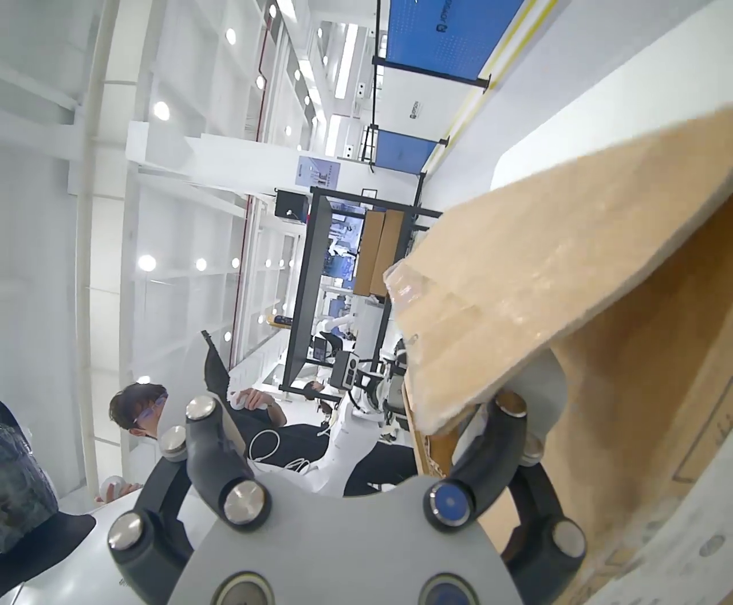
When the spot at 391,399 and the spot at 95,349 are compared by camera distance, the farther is the spot at 95,349.
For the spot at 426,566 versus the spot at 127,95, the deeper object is the spot at 127,95.
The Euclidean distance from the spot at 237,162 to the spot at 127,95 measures 152 cm.
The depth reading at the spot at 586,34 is 122 cm.
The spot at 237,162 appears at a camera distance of 393 cm.
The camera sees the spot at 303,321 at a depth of 104 cm.
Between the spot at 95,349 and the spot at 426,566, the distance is 485 cm.
